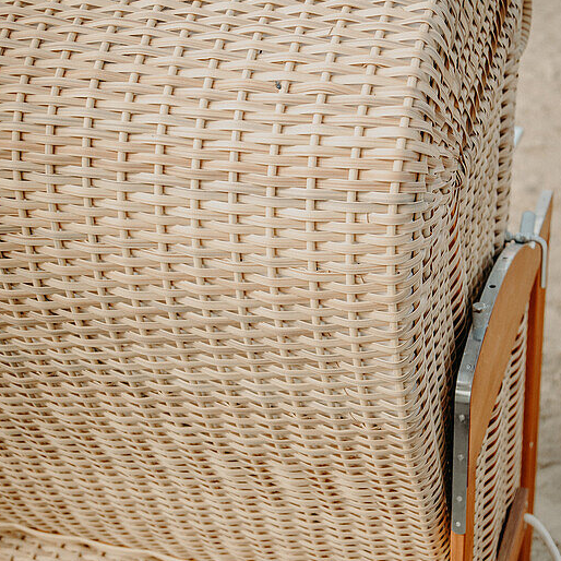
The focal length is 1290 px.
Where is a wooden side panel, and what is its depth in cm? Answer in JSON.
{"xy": [462, 547], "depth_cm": 169.4}
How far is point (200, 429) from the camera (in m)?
1.629
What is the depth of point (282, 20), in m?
1.436
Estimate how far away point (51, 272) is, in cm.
149.3
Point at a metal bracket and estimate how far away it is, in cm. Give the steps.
Location: (474, 353)
Endpoints: (452, 529), (544, 191)
Size in the image = √((544 - 452)² + (529 - 191)²) = 350 px
Actual size ≈ 44.8 cm
Depth = focal length · actual size / size in the image = 1290 · 44.8 / 350 = 165.1 cm
